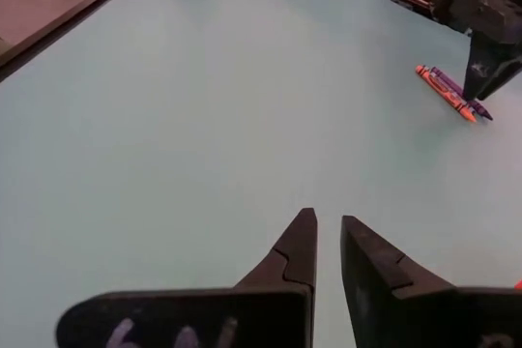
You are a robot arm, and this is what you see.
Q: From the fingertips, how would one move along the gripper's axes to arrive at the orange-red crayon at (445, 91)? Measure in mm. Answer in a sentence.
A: Head 144 millimetres right, 23 millimetres up and 255 millimetres forward.
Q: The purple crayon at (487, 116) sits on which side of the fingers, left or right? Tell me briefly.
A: Hmm, right.
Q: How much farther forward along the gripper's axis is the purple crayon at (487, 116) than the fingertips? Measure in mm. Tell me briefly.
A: Still 246 millimetres.
